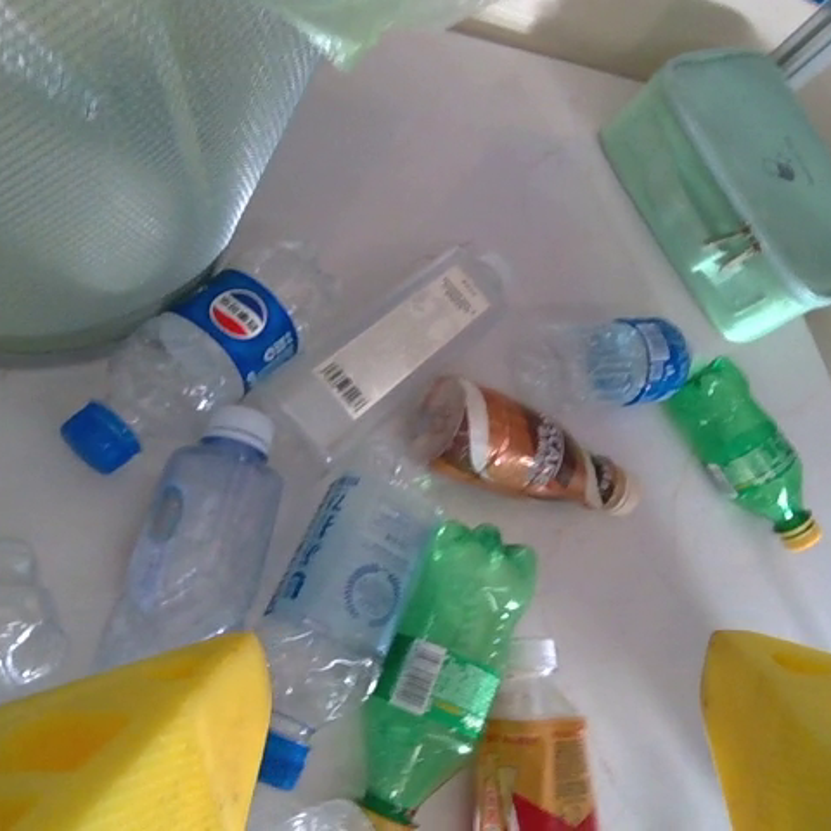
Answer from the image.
(1) Would taping a card over the left half of the image leave the cap near (97, 433) mostly uncovered?
Solution: No.
(2) Is the horizontal gap from the cap near (97, 433) to the left edge bigger than half the image width?
Solution: No.
